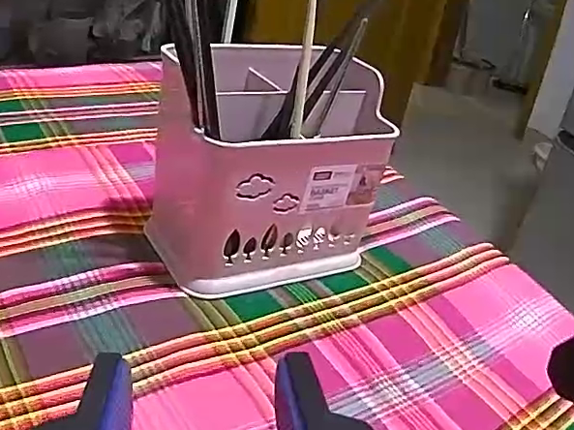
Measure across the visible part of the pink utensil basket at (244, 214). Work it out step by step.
Actual size: about 17.8 cm
Opposite edges: (263, 287), (284, 45)
Size in pixels = sqrt((284 - 263)^2 + (287 - 45)^2) = 243 px
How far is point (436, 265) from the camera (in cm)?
45.3
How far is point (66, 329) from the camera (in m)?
0.34
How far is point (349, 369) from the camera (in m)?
0.35
